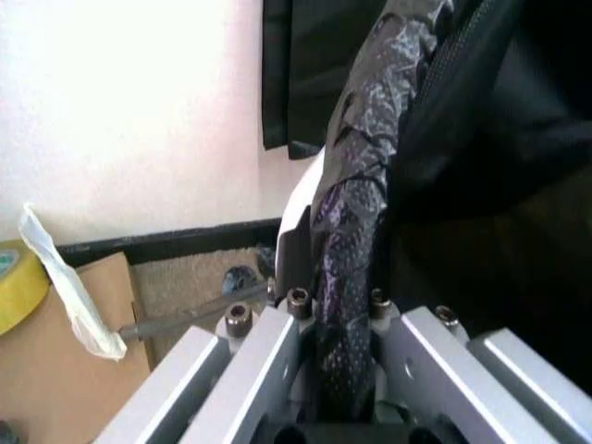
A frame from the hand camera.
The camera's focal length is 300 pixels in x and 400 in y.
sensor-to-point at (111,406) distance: 35.7 centimetres
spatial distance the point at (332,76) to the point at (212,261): 31.8 centimetres
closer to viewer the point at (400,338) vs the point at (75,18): the point at (400,338)
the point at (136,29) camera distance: 29.5 centimetres
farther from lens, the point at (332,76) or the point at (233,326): the point at (332,76)
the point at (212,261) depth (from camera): 53.0 centimetres
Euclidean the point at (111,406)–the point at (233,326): 36.3 centimetres
